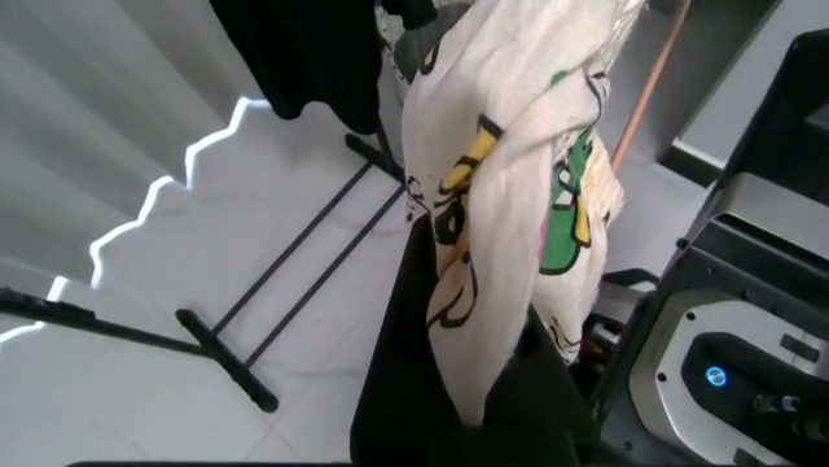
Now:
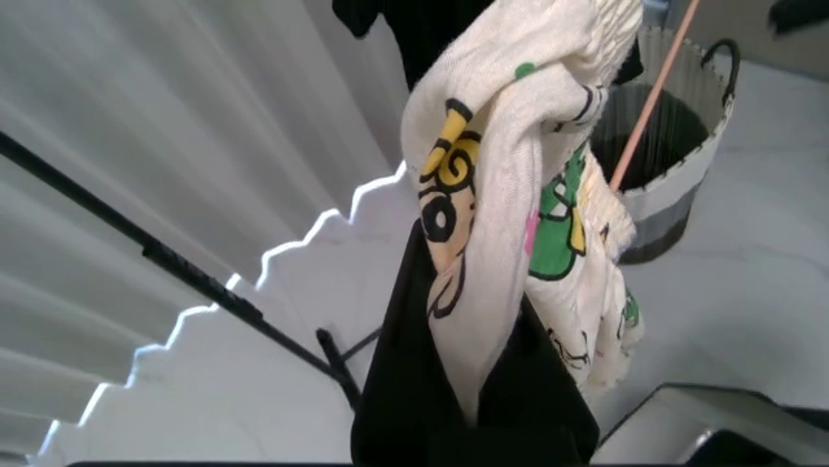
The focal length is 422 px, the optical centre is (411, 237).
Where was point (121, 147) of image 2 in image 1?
out of view
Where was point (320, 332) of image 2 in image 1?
[181, 313]
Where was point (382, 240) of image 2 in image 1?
[231, 201]
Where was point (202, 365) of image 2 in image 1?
[41, 387]
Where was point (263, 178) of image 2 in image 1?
[59, 154]
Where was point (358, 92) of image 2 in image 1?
[158, 36]
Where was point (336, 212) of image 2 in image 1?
[169, 179]
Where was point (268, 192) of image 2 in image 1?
[72, 171]
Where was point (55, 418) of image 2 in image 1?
out of view
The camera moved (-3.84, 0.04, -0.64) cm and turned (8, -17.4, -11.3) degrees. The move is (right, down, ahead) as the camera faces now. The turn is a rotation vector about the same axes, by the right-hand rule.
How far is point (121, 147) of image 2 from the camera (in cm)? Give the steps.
Same point in image 1: out of view, so can't triangulate
Depth ≈ 108.7 cm
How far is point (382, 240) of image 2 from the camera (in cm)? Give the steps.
Same point in image 1: (231, 201)
Lens distortion: small
Without the rotation = (231, 201) rotated by (-8, 17.4, 11.3) degrees = (373, 241)
Shift in x = 373 - 382 = -9 px, too small to triangulate
Depth ≈ 147.6 cm
